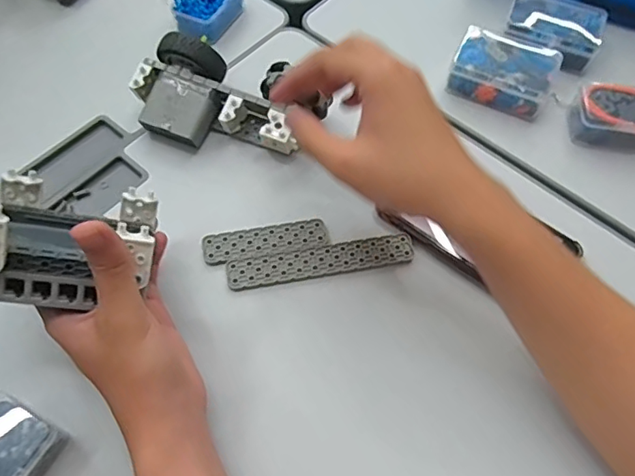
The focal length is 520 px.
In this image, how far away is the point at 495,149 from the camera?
0.473 meters

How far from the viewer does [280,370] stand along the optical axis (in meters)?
0.365

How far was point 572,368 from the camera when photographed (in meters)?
0.312

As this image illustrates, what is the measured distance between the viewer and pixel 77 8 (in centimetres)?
55.5

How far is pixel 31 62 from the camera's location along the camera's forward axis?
518 mm

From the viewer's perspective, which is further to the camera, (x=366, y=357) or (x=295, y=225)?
(x=295, y=225)

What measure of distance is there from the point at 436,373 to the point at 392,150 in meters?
0.173

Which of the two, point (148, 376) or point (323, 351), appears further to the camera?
point (323, 351)

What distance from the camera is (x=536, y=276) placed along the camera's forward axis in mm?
305

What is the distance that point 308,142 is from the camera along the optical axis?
1.103ft

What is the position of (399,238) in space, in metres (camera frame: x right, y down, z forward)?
(0.067, 0.000, 0.424)

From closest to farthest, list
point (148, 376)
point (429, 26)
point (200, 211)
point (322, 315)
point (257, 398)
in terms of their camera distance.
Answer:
1. point (148, 376)
2. point (257, 398)
3. point (322, 315)
4. point (200, 211)
5. point (429, 26)

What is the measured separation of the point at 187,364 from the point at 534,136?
14.82 inches

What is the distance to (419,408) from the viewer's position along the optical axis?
0.373m

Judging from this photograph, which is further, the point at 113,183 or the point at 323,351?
the point at 113,183

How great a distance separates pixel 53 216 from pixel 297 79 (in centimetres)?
19.0

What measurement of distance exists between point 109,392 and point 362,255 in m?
0.209

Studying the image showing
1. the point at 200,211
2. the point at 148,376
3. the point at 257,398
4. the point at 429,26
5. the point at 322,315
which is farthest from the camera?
the point at 429,26

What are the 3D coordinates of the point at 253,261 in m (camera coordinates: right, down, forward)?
(-0.051, 0.018, 0.409)

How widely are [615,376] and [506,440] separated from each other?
99mm

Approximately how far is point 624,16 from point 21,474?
2.202 ft

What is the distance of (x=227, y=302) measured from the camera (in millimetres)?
389

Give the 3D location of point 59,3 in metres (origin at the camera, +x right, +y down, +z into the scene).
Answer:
(-0.275, -0.250, 0.550)
